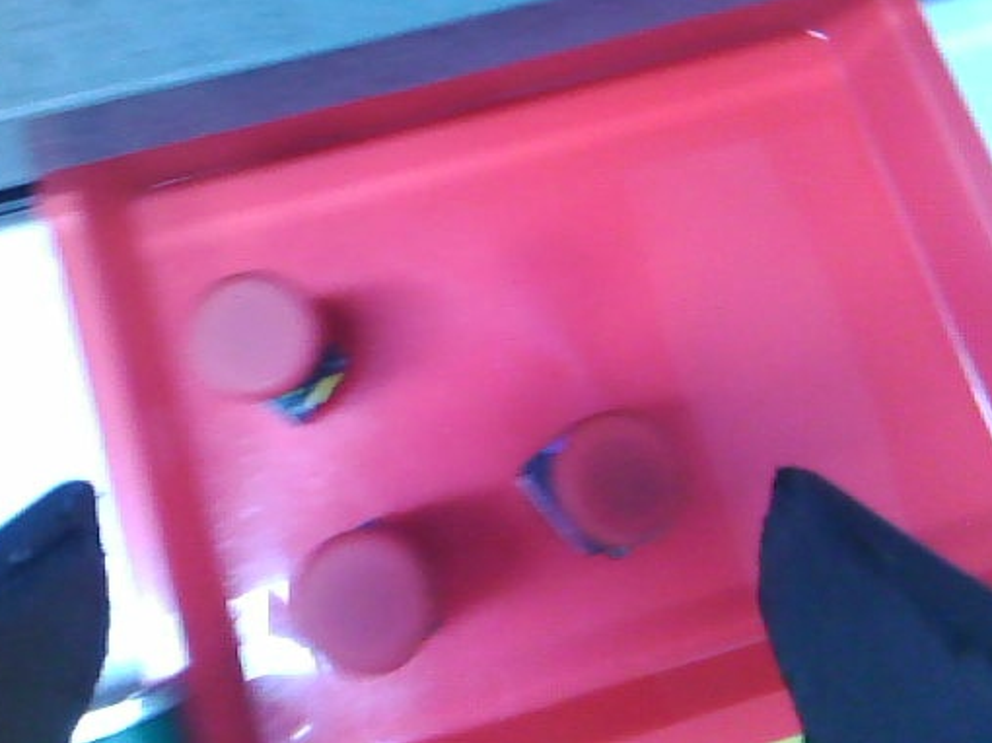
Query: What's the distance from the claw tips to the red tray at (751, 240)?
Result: 27.9 centimeters
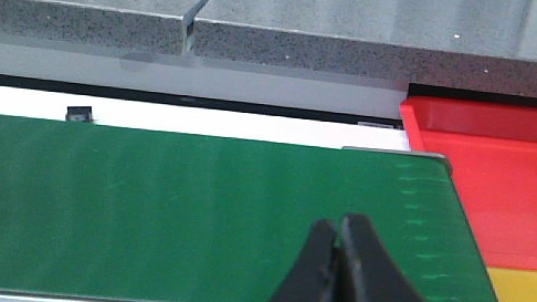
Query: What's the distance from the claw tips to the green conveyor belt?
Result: 21.5 centimeters
